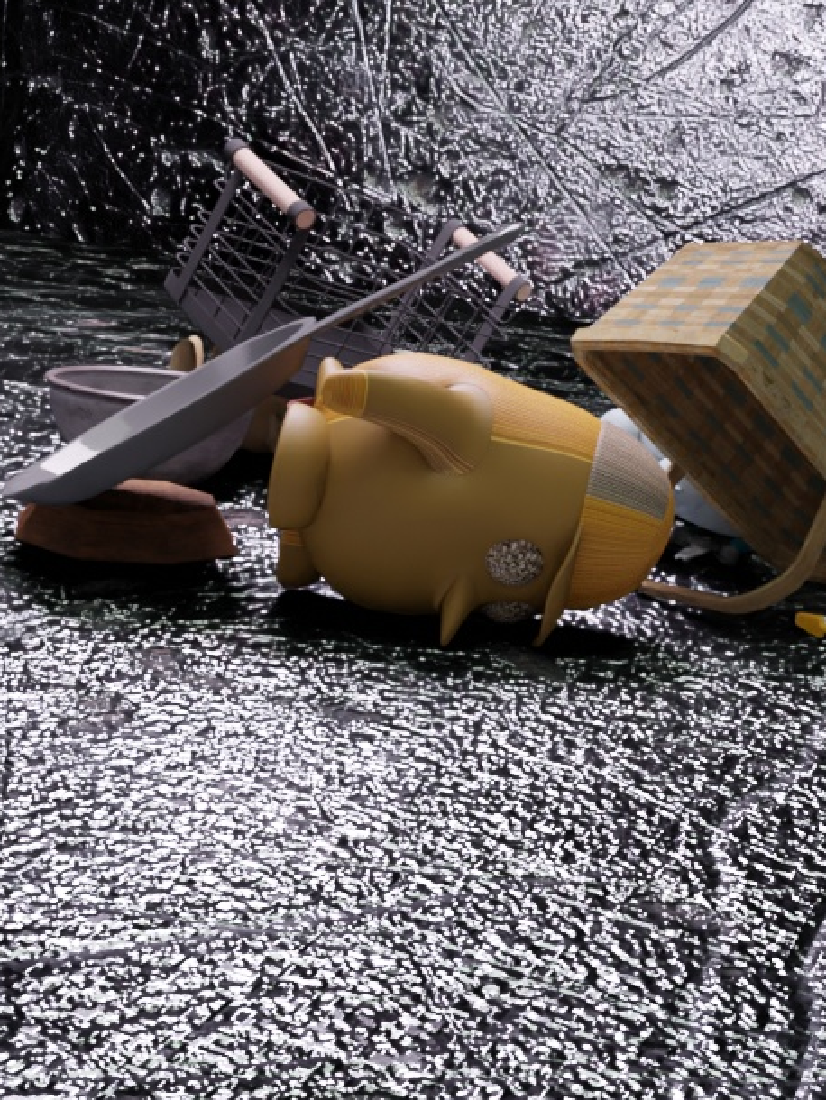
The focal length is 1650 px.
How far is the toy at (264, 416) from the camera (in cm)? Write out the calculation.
Endpoints: (170, 353), (278, 435)
Real span ≈ 10.6 cm
Apparent span = √((278 − 170)² + (435 − 353)²) = 136 px
Distance from the camera = focal length × real span / apparent span = 1650 × 10.6 / 136 = 128.6 cm
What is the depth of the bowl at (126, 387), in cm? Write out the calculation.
Endpoints: (47, 372), (233, 455)
Real span ≈ 14.1 cm
Apparent span = √((233 − 47)² + (455 − 372)²) = 204 px
Distance from the camera = focal length × real span / apparent span = 1650 × 14.1 / 204 = 114.0 cm
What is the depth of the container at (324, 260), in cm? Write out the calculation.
Endpoints: (189, 241), (485, 350)
Real span ≈ 24.0 cm
Apparent span = √((485 − 189)² + (350 − 241)²) = 315 px
Distance from the camera = focal length × real span / apparent span = 1650 × 24.0 / 315 = 125.7 cm
